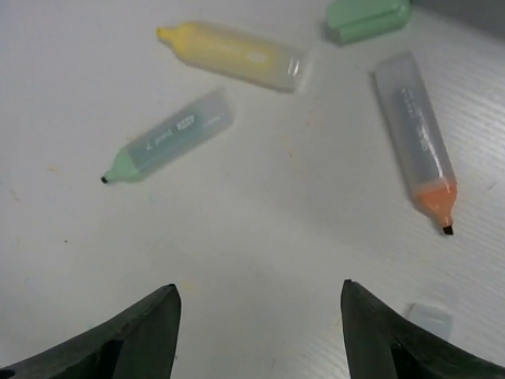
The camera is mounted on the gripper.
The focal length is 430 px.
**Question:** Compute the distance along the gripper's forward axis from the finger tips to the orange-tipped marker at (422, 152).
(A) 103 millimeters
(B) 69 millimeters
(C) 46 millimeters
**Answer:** (A)

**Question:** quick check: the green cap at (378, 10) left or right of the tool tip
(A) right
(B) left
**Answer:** (A)

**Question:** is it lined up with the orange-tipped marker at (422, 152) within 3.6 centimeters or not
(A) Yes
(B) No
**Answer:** (B)

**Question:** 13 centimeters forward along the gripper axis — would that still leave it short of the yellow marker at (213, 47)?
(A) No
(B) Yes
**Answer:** (B)

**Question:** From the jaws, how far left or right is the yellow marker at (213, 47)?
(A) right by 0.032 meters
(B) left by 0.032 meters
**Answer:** (B)

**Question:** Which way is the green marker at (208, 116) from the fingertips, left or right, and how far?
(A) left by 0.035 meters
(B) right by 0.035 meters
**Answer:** (A)

